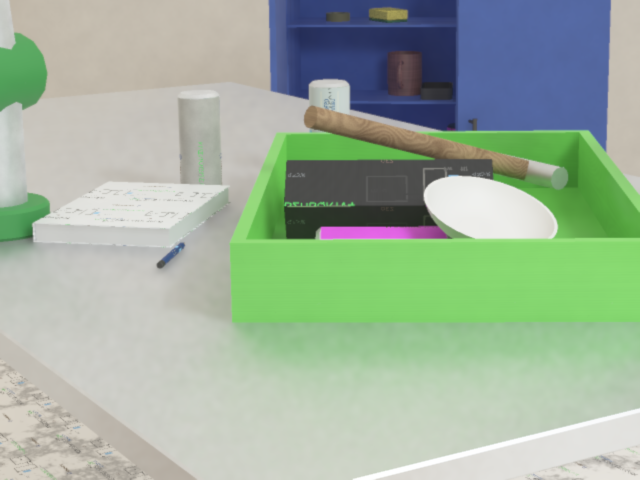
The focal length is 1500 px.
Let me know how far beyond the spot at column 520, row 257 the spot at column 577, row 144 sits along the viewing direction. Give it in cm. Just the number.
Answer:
56
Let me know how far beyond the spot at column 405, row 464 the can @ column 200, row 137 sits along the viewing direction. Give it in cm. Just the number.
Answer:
84
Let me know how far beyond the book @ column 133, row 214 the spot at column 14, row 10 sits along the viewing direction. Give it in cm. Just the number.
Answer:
359
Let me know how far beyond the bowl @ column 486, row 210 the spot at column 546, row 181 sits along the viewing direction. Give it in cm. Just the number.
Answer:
23
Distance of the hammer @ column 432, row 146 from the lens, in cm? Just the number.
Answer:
170
